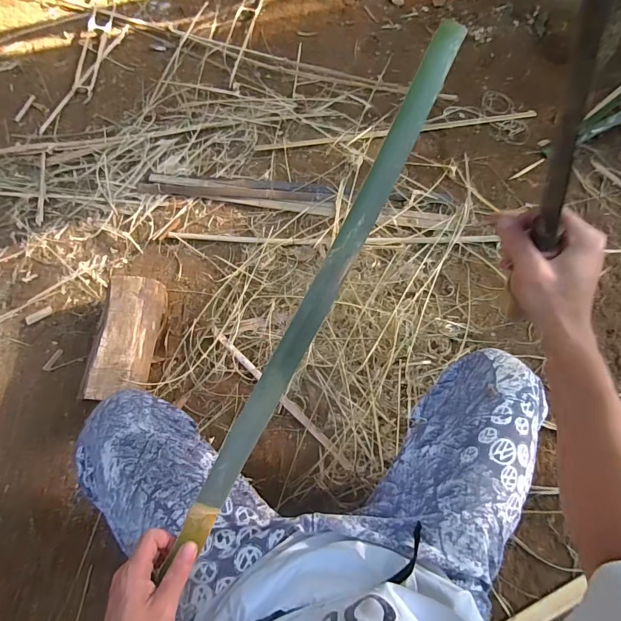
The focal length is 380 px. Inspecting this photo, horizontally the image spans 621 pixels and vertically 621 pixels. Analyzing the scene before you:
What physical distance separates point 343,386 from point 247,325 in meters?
0.277

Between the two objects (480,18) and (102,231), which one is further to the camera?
(480,18)

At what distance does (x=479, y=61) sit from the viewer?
1305 mm

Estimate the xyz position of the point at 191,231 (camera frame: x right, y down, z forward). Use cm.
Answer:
(-32.9, -21.7, 105.0)

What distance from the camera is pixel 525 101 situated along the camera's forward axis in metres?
1.237

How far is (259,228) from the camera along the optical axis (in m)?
1.052

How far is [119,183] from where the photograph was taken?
1.106m

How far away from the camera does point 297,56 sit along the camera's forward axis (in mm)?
1308

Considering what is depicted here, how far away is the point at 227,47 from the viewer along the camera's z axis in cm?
131.2

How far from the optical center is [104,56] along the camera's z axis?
1332 mm

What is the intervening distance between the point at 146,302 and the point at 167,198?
1.232 ft

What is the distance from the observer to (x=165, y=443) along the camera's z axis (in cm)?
56.5

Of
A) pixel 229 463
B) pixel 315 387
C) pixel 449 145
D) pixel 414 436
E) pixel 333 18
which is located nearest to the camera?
pixel 229 463

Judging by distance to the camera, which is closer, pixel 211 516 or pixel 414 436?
pixel 211 516

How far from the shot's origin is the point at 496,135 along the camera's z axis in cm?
117.6

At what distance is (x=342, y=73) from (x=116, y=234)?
0.899 metres

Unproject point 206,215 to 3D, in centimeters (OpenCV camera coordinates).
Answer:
(-29.2, -26.7, 107.2)

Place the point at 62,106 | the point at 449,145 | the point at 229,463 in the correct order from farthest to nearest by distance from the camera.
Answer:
the point at 62,106
the point at 449,145
the point at 229,463

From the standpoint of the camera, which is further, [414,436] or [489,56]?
[489,56]

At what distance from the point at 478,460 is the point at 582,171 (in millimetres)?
1013

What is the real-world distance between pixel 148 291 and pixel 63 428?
1.214 feet

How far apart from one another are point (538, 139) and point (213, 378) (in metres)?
1.200

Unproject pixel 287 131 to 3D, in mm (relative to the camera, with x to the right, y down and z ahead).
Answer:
(-72, -554, 1179)
